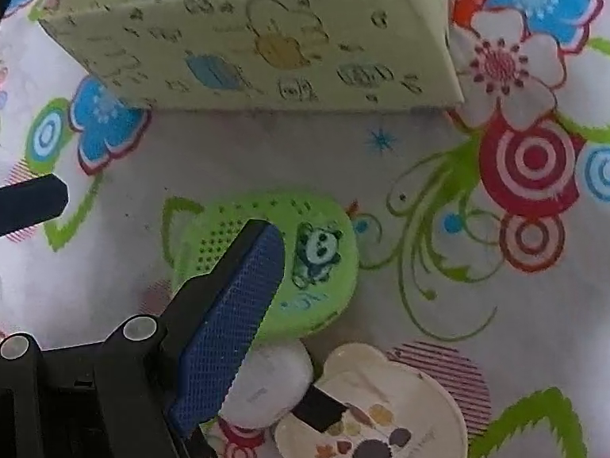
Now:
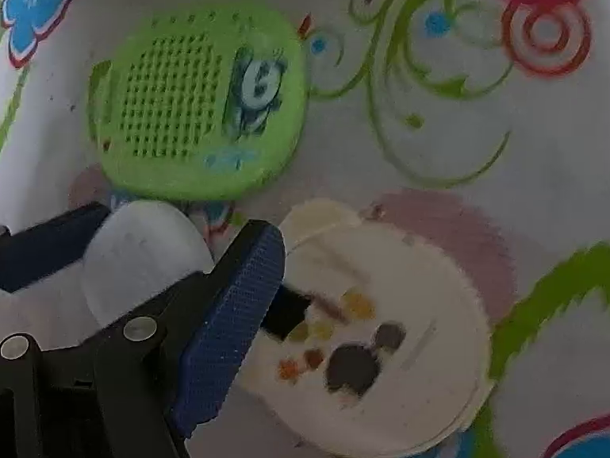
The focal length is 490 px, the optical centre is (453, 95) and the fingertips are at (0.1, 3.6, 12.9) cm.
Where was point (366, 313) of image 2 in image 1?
[385, 421]
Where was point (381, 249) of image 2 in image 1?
[400, 380]
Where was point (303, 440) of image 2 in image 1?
out of view
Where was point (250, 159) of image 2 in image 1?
[317, 301]
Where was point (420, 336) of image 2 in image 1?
[421, 438]
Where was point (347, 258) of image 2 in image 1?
[375, 384]
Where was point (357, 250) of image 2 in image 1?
[383, 379]
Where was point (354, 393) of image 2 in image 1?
out of view
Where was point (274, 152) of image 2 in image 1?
[333, 301]
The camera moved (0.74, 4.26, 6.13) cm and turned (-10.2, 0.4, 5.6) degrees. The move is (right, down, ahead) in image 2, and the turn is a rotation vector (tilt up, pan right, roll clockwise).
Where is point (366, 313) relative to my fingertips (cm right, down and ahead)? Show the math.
In image 1: (385, 421)
Lens distortion: noticeable, but triangulation still works here
With the camera's turn undone = (385, 421) rotated by (10.2, -0.4, -5.6) degrees = (413, 312)
Disparity in x = 413 − 366 = 47 px
Pixels from centre = 413 − 453 = -40 px
Depth = (focal length × move right − pixels from centre × move ahead) ÷ disparity = (490 × 0.74 − (-40) × 6.13) ÷ 47 = (362.6 − (-245.2)) ÷ 47 = 607.8 ÷ 47 = 12.9 cm
Right of the camera ≈ -2.5 cm
Down from the camera ≈ 6.2 cm
Offset = (right, down, depth) − fingertips = (-2.5, 6.2, 12.9) − (0.1, 3.6, 12.9) = (-2.6, 2.6, 0.0) cm
If I closed now, would that point be between the fingertips? no
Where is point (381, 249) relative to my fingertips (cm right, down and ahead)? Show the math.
In image 1: (400, 380)
Lens distortion: noticeable, but triangulation still works here
With the camera's turn undone = (400, 380) rotated by (10.2, -0.4, -5.6) degrees = (423, 277)
Disparity in x = 423 − 381 = 42 px
Pixels from centre = 423 − 453 = -30 px
Depth = (focal length × move right − pixels from centre × move ahead) ÷ disparity = (490 × 0.74 − (-30) × 6.13) ÷ 42 = (362.6 − (-183.9)) ÷ 42 = 546.5 ÷ 42 = 13.0 cm
Right of the camera ≈ -2.0 cm
Down from the camera ≈ 4.3 cm
Offset = (right, down, depth) − fingertips = (-2.0, 4.3, 13.0) − (0.1, 3.6, 12.9) = (-2.1, 0.7, 0.1) cm
If I closed now, would that point be between the fingertips? maybe
